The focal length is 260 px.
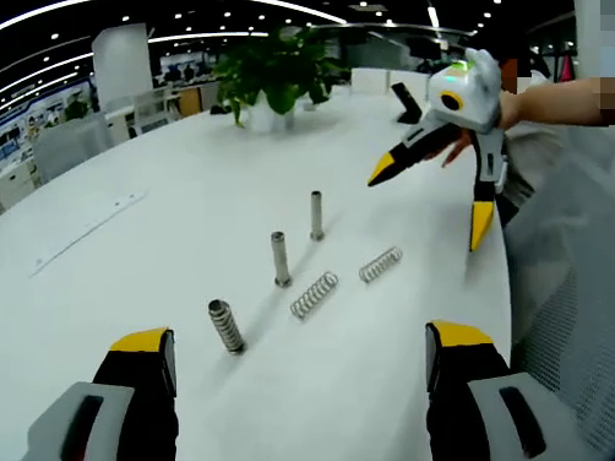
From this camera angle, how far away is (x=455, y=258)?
26.8 centimetres

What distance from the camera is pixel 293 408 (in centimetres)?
15.5

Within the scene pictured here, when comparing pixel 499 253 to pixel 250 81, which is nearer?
pixel 499 253

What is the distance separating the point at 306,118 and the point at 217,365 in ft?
2.67

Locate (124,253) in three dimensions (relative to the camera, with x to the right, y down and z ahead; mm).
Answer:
(-248, 36, 292)

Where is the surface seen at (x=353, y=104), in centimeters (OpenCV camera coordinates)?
(20.7, -54.6, 103.6)

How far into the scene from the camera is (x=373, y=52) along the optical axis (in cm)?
461.7

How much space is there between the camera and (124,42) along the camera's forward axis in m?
3.05

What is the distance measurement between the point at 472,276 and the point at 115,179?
2.367 ft

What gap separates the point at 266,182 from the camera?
17.26 inches

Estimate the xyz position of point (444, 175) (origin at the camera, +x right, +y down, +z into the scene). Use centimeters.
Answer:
(26.0, -9.8, 43.9)

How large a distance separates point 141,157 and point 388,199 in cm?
66.3

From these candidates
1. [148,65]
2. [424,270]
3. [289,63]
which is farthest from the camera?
[148,65]

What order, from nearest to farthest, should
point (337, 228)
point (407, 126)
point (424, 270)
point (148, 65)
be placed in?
point (424, 270) < point (337, 228) < point (407, 126) < point (148, 65)

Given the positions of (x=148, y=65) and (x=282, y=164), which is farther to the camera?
(x=148, y=65)

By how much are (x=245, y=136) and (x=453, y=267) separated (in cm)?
61.5

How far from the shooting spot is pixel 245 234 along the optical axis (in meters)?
0.32

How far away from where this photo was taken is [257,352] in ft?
0.64

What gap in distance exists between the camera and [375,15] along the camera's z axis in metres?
4.23

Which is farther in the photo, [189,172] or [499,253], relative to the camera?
[189,172]

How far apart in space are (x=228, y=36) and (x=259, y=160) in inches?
255.88

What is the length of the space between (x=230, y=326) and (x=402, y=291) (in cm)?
16.1

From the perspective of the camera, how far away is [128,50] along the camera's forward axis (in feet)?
10.54
